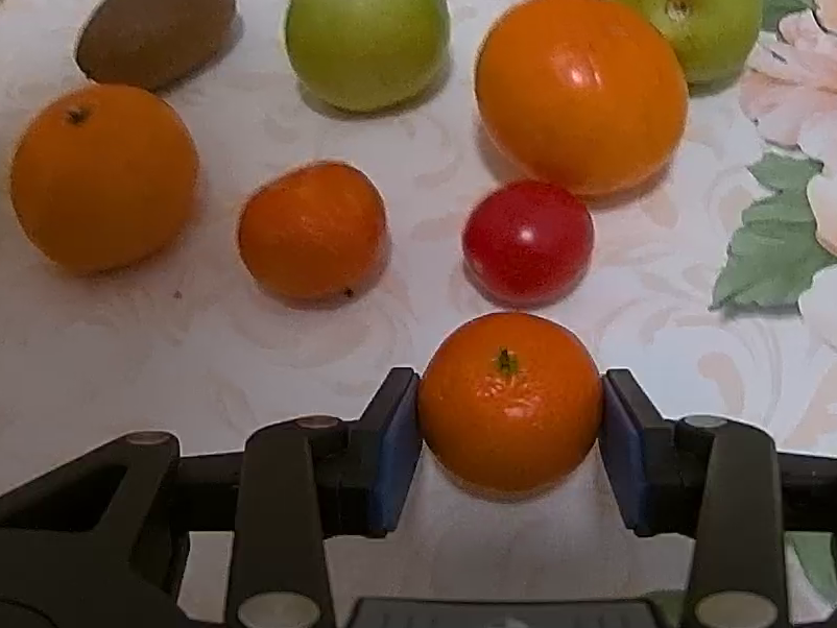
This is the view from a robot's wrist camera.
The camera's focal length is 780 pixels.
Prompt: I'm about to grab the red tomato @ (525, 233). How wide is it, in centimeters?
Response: 3.2 cm

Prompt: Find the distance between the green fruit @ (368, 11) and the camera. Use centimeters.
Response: 22.6 cm

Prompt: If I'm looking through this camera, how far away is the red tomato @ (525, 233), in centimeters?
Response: 18.8 cm

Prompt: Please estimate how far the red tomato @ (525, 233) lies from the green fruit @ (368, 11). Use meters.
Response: 0.087 m

